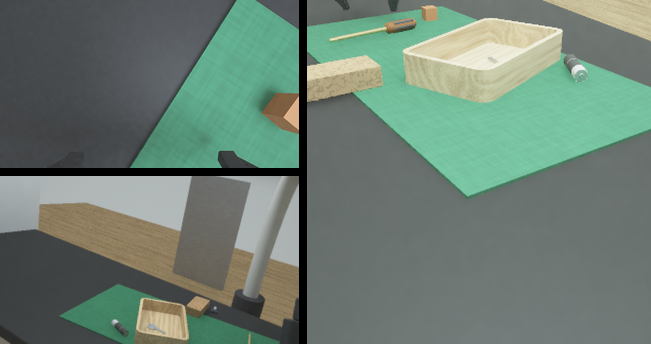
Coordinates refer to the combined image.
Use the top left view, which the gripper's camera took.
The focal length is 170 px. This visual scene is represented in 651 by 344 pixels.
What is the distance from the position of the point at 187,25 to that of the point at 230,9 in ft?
0.109

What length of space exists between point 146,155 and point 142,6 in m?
0.101

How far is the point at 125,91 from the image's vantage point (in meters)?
0.114

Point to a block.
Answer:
[284,111]

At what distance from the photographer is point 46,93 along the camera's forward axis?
11.1 cm

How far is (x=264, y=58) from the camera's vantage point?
117mm

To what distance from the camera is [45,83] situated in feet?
0.366

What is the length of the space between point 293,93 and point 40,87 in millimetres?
161

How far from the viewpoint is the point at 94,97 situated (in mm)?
113

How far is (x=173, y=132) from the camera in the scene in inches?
4.42

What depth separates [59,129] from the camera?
11.1 cm

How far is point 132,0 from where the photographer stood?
11.7cm

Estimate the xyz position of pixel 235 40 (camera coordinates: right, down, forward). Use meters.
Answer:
(0.060, -0.031, 0.117)

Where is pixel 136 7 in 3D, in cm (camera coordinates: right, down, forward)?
(-0.9, -5.3, 11.6)

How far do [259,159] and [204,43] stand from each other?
0.088 m
